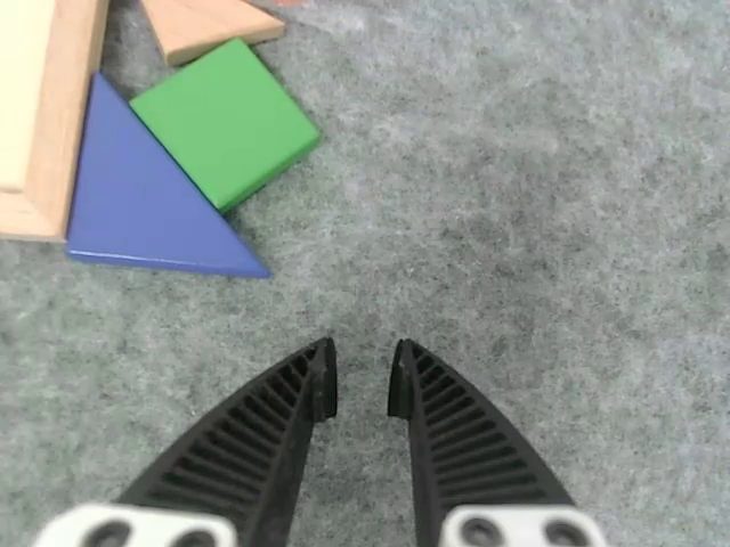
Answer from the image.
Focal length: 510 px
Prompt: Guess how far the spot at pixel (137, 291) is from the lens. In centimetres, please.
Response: The spot at pixel (137, 291) sits about 13.6 cm away.

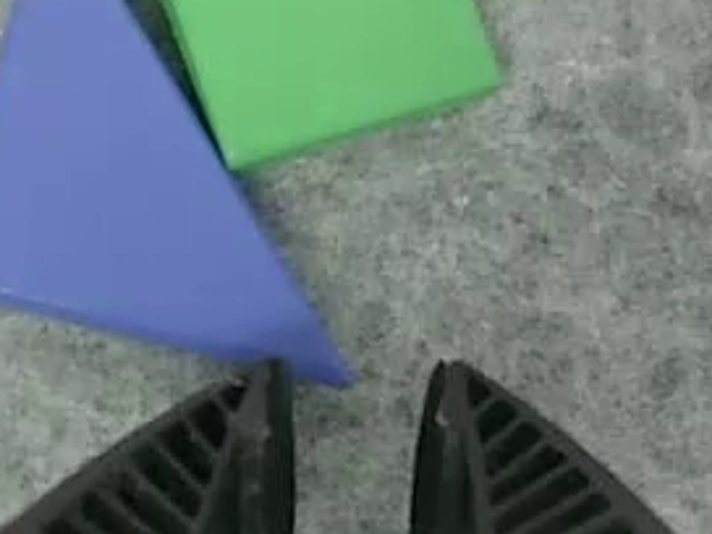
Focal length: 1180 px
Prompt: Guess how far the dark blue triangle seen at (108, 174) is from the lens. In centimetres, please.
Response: The dark blue triangle seen at (108, 174) sits about 13.5 cm away.

